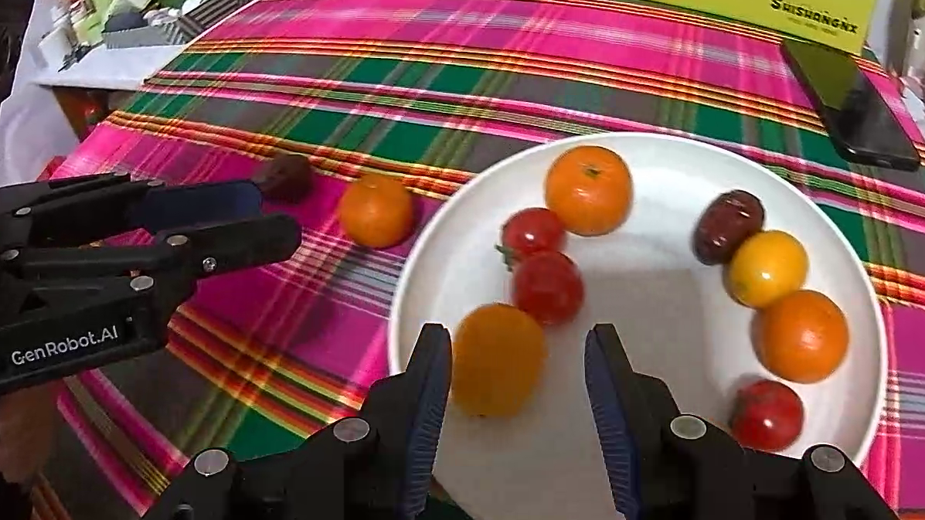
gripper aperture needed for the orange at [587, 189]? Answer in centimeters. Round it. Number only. 4
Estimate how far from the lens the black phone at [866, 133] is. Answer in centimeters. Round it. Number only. 26
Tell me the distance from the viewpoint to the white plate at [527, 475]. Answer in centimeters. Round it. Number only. 15
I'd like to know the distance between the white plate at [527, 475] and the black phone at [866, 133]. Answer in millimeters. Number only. 301
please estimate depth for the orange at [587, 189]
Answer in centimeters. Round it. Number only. 20
